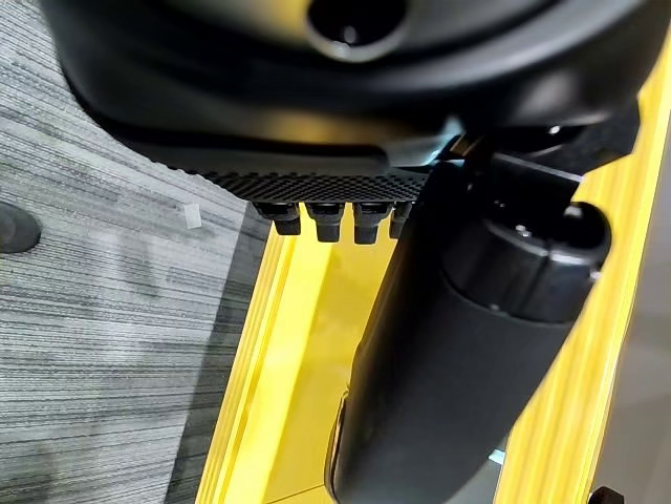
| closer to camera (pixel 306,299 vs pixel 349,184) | pixel 349,184 |
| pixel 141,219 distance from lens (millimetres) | 506 |
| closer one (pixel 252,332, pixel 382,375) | pixel 382,375 |
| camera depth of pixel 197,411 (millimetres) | 602 |
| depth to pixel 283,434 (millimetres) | 506 |
